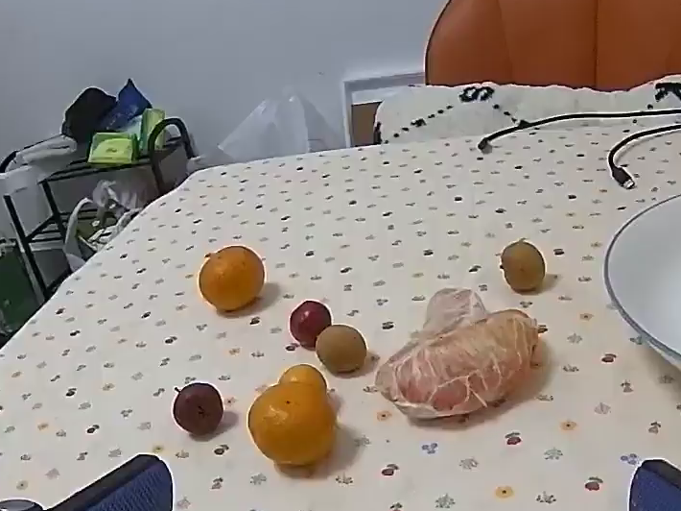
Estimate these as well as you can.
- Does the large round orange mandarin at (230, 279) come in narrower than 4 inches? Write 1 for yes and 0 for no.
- 1
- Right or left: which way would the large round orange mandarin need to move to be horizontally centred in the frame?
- Right
